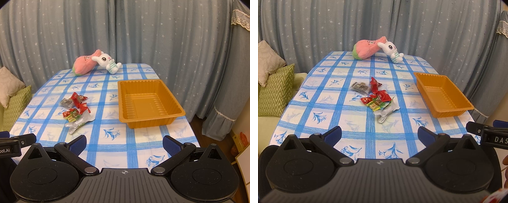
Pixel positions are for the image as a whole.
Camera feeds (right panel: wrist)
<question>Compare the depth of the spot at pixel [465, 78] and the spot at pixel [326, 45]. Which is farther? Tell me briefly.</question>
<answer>I think the spot at pixel [465, 78].</answer>
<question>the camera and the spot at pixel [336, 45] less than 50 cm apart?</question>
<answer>No.</answer>
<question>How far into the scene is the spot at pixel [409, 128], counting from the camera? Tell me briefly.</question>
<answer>Looks like 36.7 cm.</answer>
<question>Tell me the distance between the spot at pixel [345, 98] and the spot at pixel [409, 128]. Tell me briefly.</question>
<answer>approx 26.7 cm</answer>
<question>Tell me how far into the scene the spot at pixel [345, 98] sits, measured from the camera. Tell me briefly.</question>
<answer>Close to 45.0 cm.</answer>
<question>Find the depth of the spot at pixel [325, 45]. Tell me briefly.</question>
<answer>Depth: 89.5 cm.</answer>
